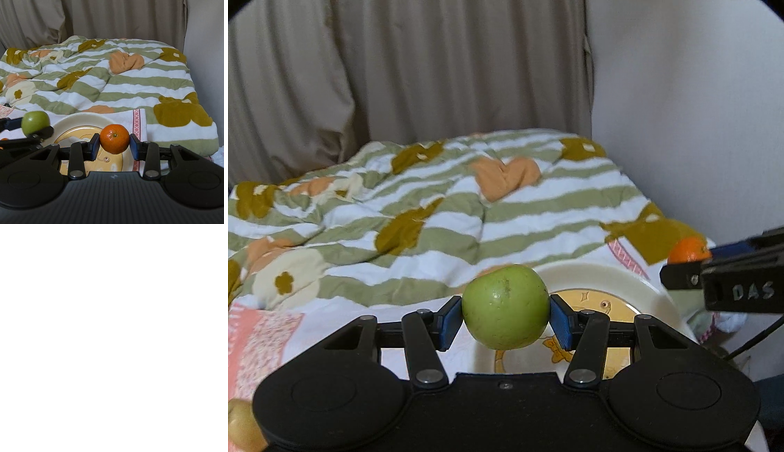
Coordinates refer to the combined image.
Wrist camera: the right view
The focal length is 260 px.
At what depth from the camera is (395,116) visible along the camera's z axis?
1.053m

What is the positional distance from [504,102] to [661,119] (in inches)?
29.46

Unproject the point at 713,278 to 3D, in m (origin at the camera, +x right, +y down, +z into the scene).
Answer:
(0.089, 0.015, 0.085)

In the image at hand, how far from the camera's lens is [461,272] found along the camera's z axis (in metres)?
0.527

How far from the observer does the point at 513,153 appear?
3.057 feet

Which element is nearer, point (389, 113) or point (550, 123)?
point (389, 113)

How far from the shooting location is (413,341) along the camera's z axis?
81 millimetres

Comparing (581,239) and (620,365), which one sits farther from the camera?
(581,239)

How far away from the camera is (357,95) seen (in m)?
0.892

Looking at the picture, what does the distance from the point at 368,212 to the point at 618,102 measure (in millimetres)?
1010

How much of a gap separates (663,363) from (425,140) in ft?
4.414

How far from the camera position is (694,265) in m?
0.116

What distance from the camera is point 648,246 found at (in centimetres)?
44.2

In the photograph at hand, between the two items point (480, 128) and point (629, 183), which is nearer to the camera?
point (629, 183)

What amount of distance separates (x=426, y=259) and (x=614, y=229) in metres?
0.414

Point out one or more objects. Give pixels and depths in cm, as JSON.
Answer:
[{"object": "round green apple", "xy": [505, 321], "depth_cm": 12.5}]

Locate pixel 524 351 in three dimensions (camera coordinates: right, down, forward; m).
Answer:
(0.016, 0.100, 0.224)

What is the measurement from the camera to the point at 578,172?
78.9 centimetres
